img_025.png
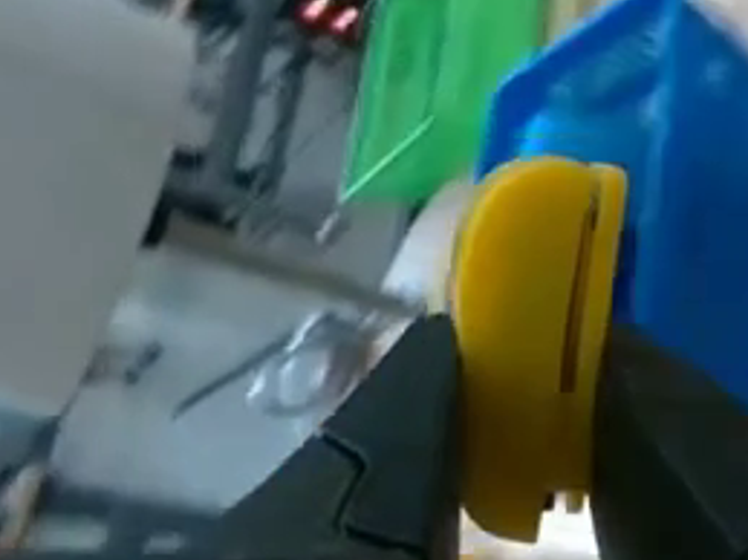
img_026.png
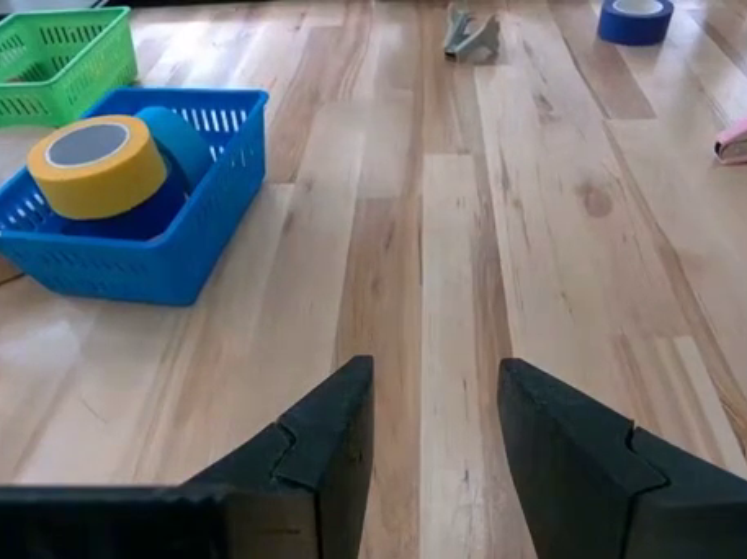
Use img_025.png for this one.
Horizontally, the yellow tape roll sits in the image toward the right.
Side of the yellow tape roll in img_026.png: left.
